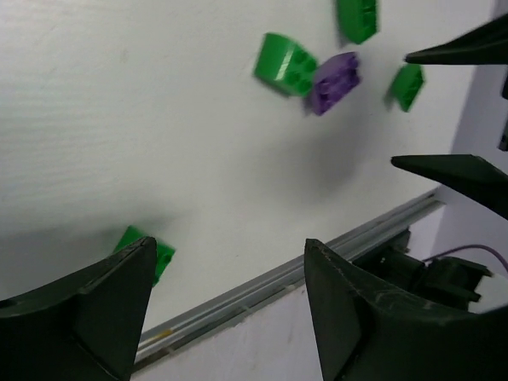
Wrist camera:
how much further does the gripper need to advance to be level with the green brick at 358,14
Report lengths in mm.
approximately 226 millimetres
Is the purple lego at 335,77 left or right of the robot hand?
right
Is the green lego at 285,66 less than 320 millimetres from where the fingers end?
yes
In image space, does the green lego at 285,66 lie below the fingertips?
no
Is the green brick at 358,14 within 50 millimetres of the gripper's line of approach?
no
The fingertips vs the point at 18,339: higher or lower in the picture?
higher
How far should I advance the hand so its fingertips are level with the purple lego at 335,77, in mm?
approximately 195 millimetres
